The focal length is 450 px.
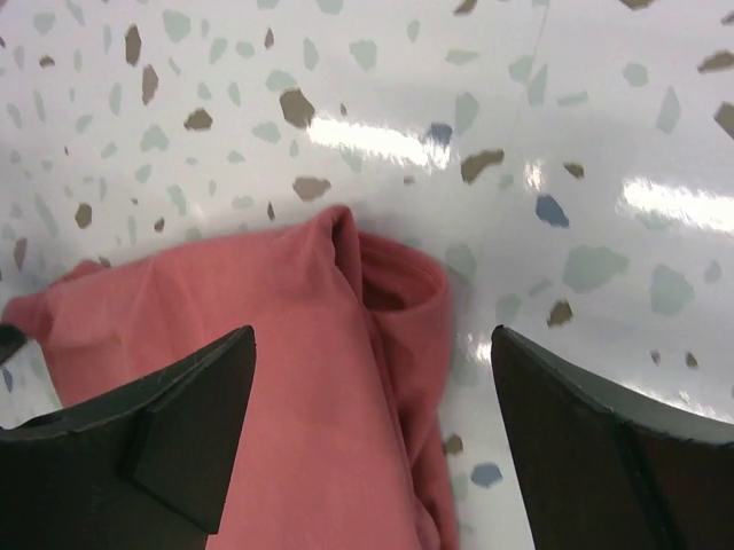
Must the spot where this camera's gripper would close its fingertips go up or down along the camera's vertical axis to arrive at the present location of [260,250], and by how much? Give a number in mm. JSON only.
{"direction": "up", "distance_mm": 32}

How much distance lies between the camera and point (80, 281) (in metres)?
0.26

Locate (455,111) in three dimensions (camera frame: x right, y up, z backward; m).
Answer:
(0.033, 0.071, -0.188)

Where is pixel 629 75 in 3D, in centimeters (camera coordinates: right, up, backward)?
(9.1, 7.5, -16.1)

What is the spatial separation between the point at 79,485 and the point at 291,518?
0.19 meters

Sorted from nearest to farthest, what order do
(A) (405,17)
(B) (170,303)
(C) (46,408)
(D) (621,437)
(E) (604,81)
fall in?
1. (D) (621,437)
2. (E) (604,81)
3. (A) (405,17)
4. (B) (170,303)
5. (C) (46,408)

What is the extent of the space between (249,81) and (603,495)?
0.22 metres

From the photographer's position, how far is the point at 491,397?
207 millimetres

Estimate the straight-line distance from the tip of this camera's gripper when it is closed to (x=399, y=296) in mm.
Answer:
62

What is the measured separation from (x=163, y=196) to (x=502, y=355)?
21.6 centimetres

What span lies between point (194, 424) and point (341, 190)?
141 mm

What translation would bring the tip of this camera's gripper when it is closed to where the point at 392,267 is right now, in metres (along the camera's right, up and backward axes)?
(0.009, 0.025, -0.059)

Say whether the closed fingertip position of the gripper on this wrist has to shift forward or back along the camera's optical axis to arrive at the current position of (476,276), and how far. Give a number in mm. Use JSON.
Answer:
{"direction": "forward", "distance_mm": 49}

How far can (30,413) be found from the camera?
14.24 inches

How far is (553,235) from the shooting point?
0.598 ft

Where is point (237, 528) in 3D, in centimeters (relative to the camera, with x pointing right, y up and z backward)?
(-7.6, -13.6, -24.6)

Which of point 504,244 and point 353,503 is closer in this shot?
point 504,244

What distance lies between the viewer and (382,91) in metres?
0.20

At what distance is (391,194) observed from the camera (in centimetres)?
20.6

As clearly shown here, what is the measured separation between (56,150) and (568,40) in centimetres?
30.3

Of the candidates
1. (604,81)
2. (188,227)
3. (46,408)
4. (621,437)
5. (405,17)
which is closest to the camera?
(621,437)

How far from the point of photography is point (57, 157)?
0.29m

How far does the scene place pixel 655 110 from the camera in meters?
0.16

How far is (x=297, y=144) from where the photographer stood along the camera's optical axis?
8.62 inches

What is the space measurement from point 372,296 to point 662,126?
134 millimetres

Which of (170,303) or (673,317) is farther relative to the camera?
(170,303)

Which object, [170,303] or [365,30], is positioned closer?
[365,30]
